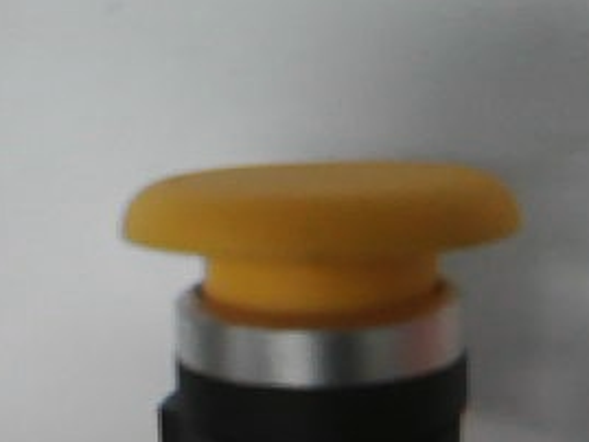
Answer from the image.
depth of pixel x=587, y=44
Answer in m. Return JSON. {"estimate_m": 0.150}
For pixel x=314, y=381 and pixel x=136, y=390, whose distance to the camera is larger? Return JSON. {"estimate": "pixel x=136, y=390"}
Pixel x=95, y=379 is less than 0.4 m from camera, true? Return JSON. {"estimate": true}
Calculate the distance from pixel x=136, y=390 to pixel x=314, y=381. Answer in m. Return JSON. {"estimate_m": 0.077}
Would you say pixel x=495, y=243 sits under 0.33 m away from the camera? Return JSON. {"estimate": true}
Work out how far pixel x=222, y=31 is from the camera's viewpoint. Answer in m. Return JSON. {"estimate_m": 0.157}
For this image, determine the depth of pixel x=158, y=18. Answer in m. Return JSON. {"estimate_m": 0.158}
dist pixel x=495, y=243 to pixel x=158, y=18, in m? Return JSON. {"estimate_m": 0.058}
